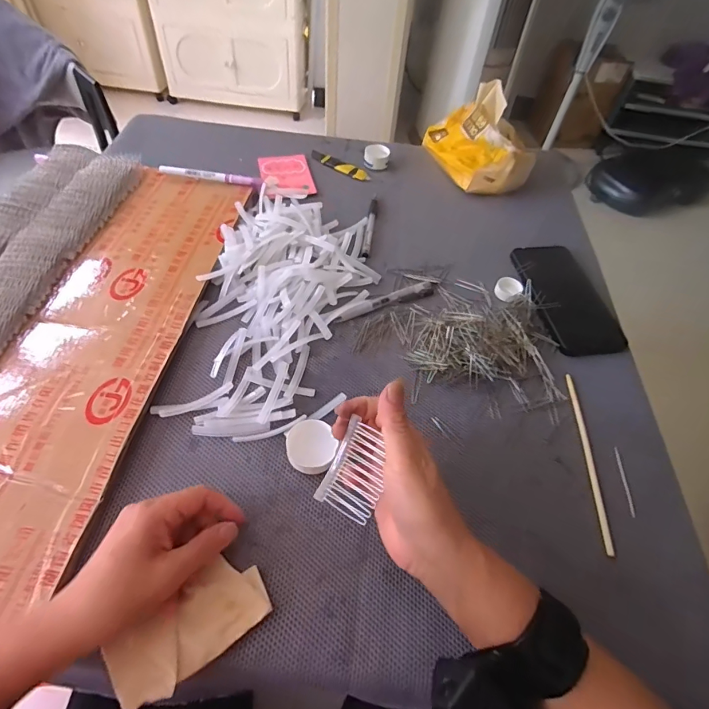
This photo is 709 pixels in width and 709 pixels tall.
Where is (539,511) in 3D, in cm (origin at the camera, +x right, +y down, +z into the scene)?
(15.4, 13.1, 35.8)

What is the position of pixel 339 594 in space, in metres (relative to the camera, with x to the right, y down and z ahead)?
(-0.011, 0.174, 0.312)

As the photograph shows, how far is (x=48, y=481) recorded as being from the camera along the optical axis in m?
0.334

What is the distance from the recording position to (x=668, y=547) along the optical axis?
1.127 feet

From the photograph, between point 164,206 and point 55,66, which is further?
point 55,66

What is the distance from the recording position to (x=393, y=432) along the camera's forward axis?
269 millimetres

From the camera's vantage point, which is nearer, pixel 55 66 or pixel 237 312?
pixel 237 312

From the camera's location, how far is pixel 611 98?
202.7cm

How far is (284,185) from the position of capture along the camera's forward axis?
2.000 ft

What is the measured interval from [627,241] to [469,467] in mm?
2161

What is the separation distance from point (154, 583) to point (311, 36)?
2413 mm

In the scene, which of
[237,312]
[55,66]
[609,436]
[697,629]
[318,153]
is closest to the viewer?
[697,629]

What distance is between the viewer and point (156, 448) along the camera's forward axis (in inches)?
14.46

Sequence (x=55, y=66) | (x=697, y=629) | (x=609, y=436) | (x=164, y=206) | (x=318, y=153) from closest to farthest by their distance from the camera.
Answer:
1. (x=697, y=629)
2. (x=609, y=436)
3. (x=164, y=206)
4. (x=318, y=153)
5. (x=55, y=66)

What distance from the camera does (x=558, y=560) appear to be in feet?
1.079

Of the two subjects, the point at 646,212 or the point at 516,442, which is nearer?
the point at 516,442

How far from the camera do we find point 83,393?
378mm

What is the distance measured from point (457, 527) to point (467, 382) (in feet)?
0.620

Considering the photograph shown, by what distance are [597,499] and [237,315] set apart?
0.382 metres

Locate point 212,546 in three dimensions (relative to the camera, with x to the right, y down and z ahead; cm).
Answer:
(-9.9, 13.4, 30.0)

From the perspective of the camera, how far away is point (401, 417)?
27.3cm

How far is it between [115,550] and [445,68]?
2206 mm

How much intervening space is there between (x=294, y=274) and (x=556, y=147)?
7.333 feet
